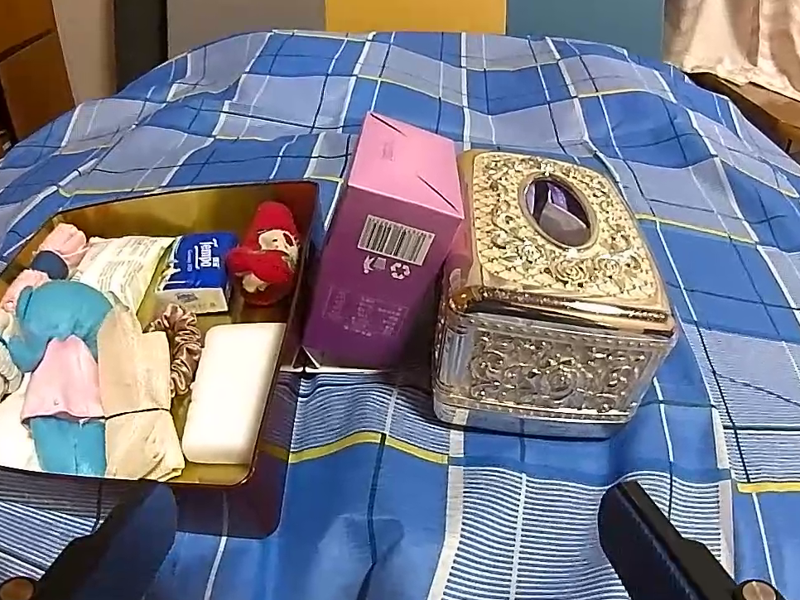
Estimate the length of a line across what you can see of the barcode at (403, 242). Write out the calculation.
Physical span ≈ 3.4 cm
Endpoints: (362, 231), (428, 250)
Span in the image = √((428 - 362)² + (250 - 231)²) = 69 px
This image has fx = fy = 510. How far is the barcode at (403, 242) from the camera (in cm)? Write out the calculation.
Distance = focal length · physical span / span in the image = 510 · 3.4 / 69 = 25.1 cm
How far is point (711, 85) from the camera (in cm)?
94.3
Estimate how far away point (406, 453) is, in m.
0.265
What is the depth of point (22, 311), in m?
0.267
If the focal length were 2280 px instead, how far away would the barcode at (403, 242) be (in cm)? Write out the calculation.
Distance = focal length · physical span / span in the image = 2280 · 3.4 / 69 = 112.3 cm
